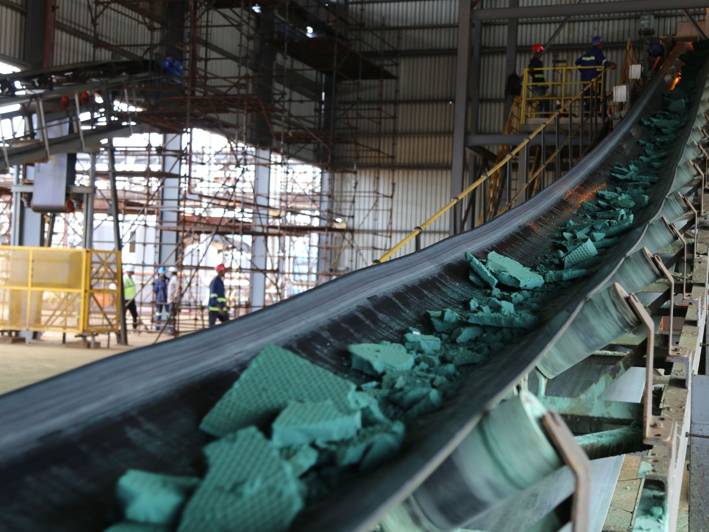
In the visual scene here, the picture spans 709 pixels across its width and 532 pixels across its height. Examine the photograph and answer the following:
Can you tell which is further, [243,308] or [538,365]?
[243,308]

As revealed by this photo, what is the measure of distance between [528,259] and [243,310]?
18990mm

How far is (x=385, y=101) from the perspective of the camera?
25.9 metres

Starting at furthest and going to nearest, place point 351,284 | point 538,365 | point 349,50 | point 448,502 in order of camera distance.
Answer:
point 349,50
point 351,284
point 538,365
point 448,502

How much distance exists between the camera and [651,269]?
11.3 ft

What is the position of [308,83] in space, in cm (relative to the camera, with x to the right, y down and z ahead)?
(-161, -636, 2512)

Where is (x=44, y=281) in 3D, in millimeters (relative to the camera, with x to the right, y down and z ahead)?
(-5750, 296, 13385)

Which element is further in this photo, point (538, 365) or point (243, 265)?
point (243, 265)

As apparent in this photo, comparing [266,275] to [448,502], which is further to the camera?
[266,275]

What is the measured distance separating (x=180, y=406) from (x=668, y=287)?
321 centimetres

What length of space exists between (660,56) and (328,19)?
13013 millimetres

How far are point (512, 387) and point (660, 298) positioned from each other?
101 inches

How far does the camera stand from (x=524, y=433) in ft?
4.81

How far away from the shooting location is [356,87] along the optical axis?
85.6ft

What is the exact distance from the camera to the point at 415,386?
2.16m

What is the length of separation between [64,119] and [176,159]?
505 cm

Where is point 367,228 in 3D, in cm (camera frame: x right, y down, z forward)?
(46, -134, 2554)

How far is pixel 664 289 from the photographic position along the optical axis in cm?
417

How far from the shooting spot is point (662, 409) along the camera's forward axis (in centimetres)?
281

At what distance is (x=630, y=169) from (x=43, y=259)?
35.5 feet

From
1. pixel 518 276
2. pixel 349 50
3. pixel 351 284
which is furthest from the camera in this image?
pixel 349 50

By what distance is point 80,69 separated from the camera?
13.2m

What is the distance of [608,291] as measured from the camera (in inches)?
101
